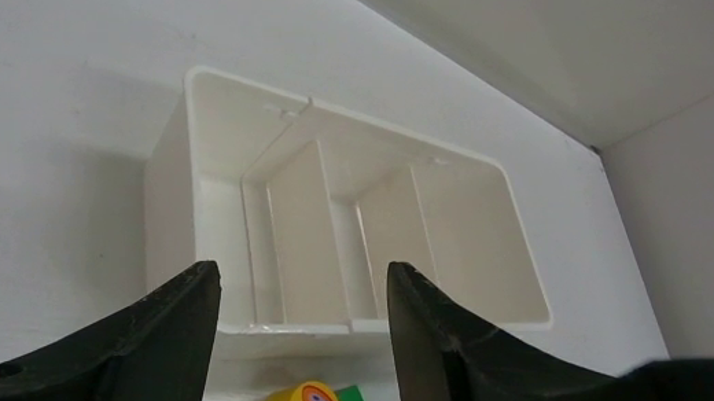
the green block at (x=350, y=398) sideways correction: right by 2 centimetres
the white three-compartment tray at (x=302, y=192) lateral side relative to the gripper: left
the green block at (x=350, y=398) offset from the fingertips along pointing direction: 4 centimetres
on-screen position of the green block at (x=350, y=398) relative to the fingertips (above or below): below
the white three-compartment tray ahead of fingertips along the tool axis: 15 centimetres
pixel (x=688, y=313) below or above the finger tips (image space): below
